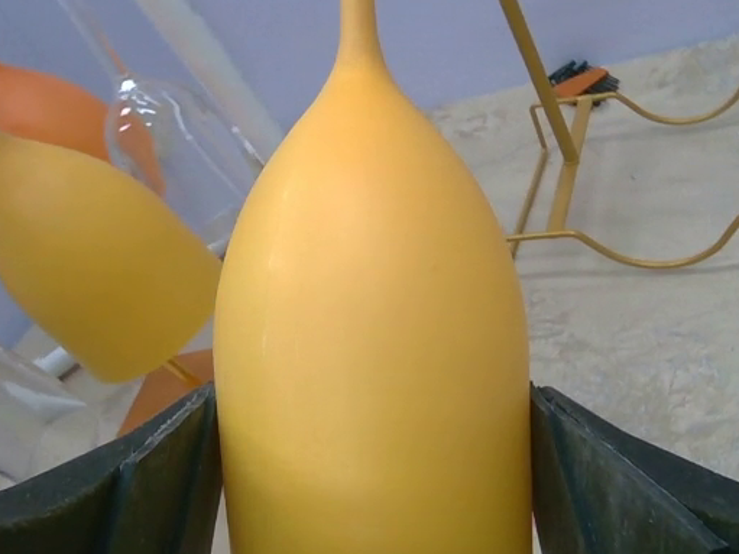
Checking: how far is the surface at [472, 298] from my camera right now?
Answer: ~11.8 centimeters
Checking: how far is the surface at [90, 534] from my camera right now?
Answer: ~7.2 centimeters
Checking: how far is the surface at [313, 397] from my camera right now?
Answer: ~11.2 centimeters
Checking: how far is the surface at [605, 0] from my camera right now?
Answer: ~55.7 centimeters
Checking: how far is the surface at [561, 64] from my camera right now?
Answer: ~61.8 centimeters
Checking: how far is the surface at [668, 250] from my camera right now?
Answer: ~41.3 centimeters
